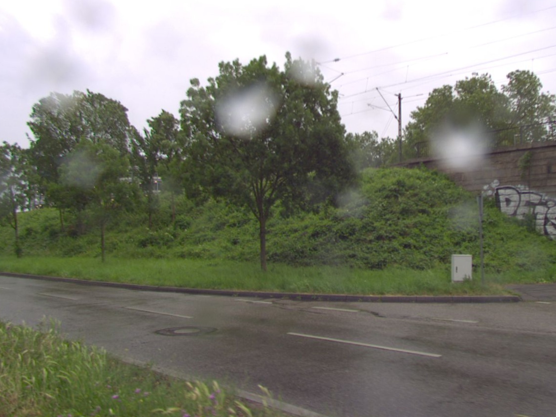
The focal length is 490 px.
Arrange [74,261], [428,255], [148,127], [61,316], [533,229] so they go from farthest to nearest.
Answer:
[148,127], [74,261], [533,229], [428,255], [61,316]

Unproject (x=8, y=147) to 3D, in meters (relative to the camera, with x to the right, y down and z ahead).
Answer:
(-21.58, -4.76, 42.94)

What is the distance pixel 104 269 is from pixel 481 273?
18.9 m

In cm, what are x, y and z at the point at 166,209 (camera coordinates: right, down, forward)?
(-886, 15, 4141)

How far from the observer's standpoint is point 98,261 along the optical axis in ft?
103

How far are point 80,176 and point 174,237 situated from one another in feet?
23.2

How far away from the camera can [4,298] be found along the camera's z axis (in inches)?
615

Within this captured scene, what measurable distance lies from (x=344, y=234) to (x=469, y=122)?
29.7m

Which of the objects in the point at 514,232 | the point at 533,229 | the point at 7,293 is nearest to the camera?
the point at 7,293

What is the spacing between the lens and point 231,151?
846 inches

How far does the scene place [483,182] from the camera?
26.5 m

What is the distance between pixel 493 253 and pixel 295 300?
9.98 metres

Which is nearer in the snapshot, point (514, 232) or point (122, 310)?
point (122, 310)

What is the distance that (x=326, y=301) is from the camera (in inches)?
562

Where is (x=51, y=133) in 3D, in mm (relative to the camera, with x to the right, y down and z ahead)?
(-19751, -6376, 46470)

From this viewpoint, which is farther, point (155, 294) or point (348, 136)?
point (348, 136)

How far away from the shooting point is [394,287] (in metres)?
14.2

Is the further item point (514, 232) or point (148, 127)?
point (148, 127)

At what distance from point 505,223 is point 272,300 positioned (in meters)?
15.5

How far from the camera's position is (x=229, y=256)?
25.3 metres

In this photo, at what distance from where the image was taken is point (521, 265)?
1833 cm

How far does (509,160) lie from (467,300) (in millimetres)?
15251

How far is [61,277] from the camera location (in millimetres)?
24432
